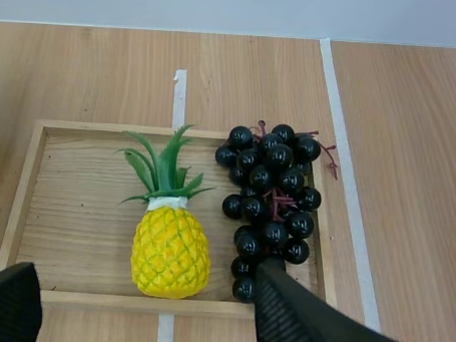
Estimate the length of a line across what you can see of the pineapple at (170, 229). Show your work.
Real span ≈ 11.0 cm
Edge pixels: (164, 148), (176, 298)
Apparent span = √((176 − 164)² + (298 − 148)²) = 150 px
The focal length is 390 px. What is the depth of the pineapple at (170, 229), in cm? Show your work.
Depth = focal length × real span / apparent span = 390 × 11.0 / 150 = 28.6 cm
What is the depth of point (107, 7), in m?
0.42
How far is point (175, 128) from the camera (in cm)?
35.7
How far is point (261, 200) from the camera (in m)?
0.31
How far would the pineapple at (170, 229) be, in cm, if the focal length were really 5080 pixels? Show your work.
Depth = focal length × real span / apparent span = 5080 × 11.0 / 150 = 372.5 cm
